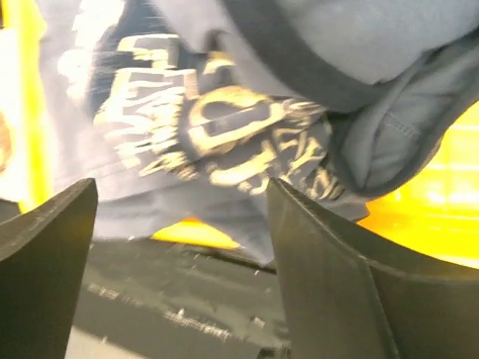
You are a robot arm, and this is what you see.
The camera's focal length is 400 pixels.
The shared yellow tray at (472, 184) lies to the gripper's right.
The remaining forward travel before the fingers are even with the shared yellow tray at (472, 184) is 5.4 centimeters.
